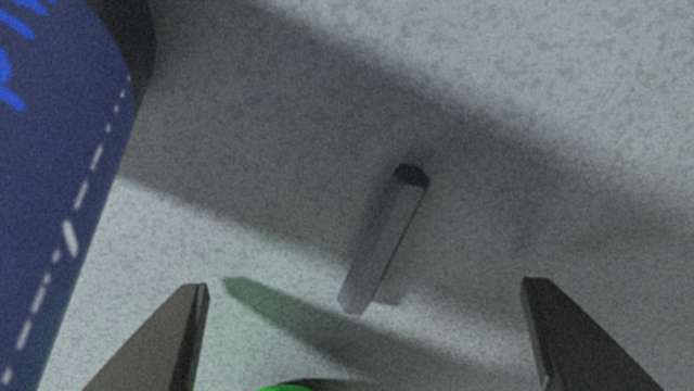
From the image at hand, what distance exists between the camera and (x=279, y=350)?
162mm

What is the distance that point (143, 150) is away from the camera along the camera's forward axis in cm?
11.9

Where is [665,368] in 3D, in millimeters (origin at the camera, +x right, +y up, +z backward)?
(79, -43, -167)

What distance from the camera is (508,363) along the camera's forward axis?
166 millimetres

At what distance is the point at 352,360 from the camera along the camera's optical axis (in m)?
0.165

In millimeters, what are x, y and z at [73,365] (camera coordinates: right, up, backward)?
(-67, -42, -167)

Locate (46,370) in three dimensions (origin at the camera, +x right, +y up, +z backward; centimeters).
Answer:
(-7.5, -4.4, -16.9)

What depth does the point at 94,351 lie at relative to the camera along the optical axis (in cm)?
16.3

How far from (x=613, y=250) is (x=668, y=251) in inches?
0.44

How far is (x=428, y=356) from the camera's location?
16.4 cm

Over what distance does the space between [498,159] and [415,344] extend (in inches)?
2.32

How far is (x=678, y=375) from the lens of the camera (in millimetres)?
169

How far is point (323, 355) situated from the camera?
0.537ft

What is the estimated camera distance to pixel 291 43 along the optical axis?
0.104m
